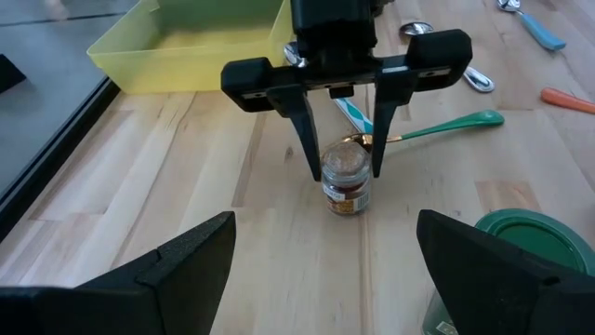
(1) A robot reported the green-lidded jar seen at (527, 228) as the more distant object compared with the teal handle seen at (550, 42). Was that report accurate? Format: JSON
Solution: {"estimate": "no"}
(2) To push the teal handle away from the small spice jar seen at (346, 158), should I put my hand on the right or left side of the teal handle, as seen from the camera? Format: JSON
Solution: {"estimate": "left"}
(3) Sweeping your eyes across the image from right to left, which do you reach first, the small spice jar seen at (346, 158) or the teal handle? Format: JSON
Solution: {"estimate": "the teal handle"}
